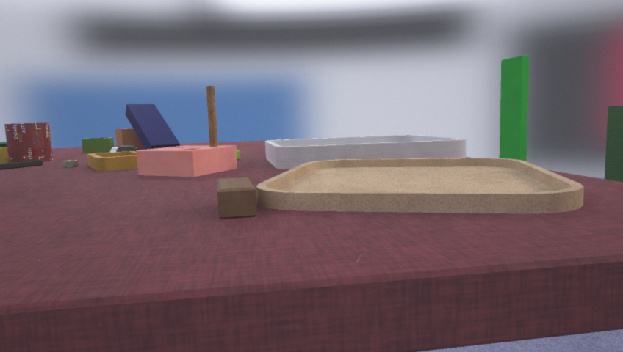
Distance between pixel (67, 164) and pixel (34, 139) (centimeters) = 15.1
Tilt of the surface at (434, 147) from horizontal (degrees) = 90
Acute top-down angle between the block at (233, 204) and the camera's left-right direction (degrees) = 78
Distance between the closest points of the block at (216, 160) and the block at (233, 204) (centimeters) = 16.5
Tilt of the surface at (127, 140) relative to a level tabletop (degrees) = 90
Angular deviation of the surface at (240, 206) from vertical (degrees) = 0
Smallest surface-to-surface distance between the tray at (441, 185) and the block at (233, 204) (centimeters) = 0.4
